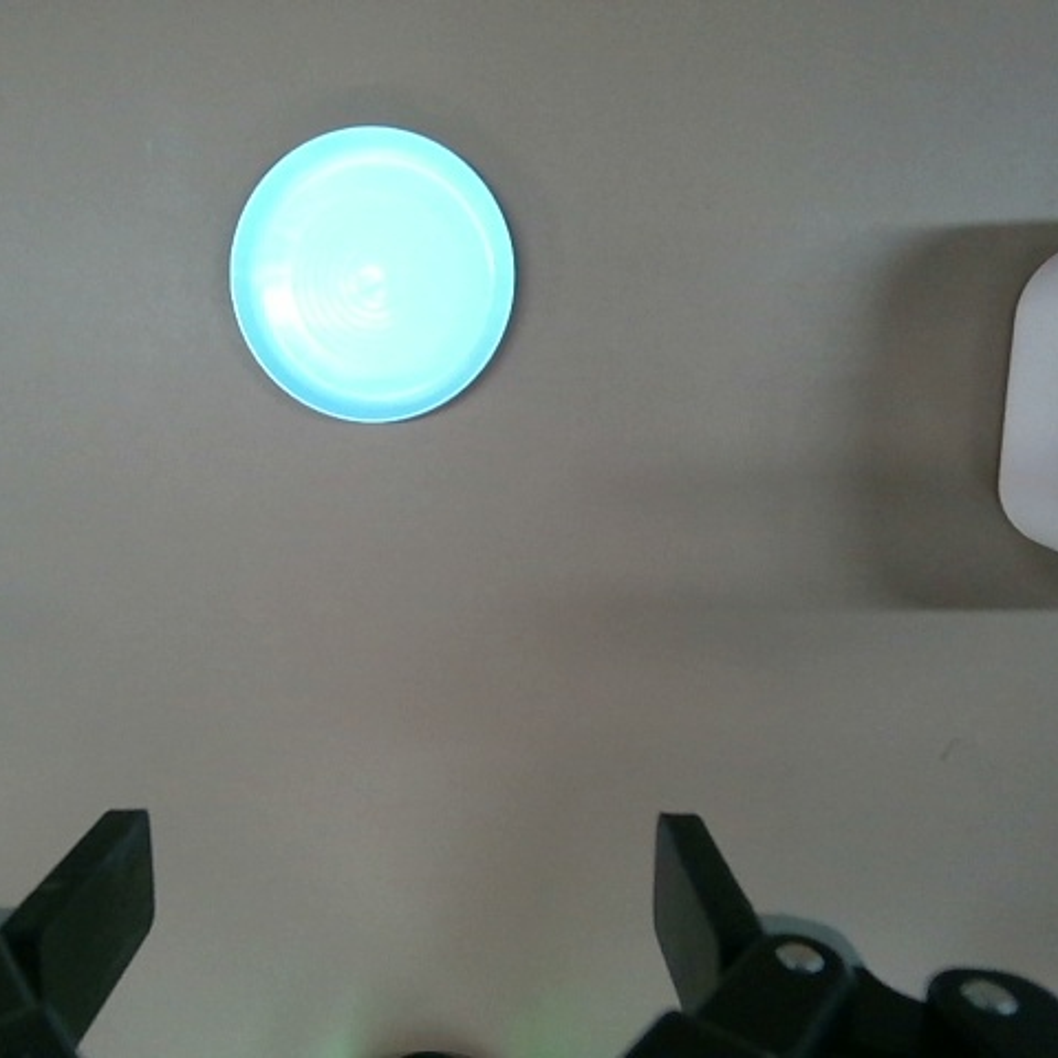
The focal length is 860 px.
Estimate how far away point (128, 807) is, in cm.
64.7
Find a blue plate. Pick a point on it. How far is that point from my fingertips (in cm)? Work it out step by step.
Where the fingertips would meet: at (403, 861), depth ≈ 16.4 cm
Blue plate: at (373, 252), depth ≈ 55.7 cm
Ahead = object depth - fingertip depth = 55.7 - 16.4 = 39.3 cm
Right of the fingertips ≈ -4.4 cm
Down from the fingertips ≈ -24.9 cm
Straight-line distance = √(ahead² + right² + down²) = √(39.3² + (-4.4)² + (-24.9)²) = 46.7 cm
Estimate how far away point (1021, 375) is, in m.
0.540
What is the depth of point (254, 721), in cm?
63.0
